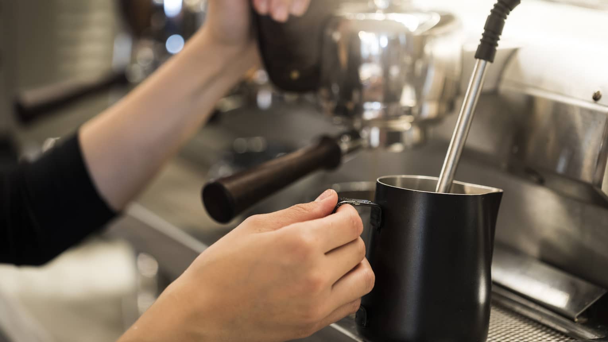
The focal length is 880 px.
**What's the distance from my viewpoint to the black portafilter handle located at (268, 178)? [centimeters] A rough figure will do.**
65 centimeters.

